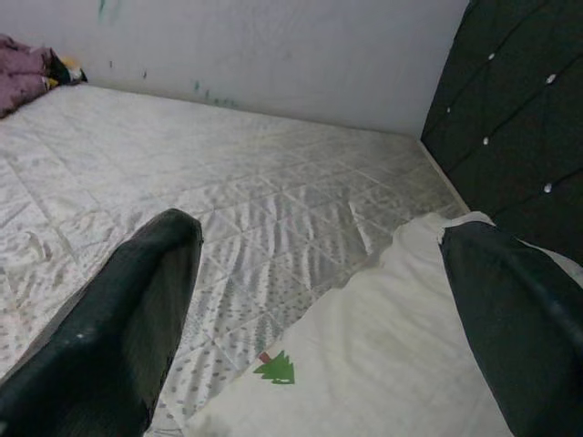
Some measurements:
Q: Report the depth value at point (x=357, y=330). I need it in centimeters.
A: ~40.1 centimeters
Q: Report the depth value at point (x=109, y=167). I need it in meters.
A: ~0.860 meters
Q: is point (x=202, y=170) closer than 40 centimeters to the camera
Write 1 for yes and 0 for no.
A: 0
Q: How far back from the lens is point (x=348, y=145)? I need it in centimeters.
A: ~118.8 centimeters
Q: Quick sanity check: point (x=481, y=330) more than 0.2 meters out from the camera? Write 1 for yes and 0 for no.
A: 0
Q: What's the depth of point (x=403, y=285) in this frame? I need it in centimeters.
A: ~45.5 centimeters
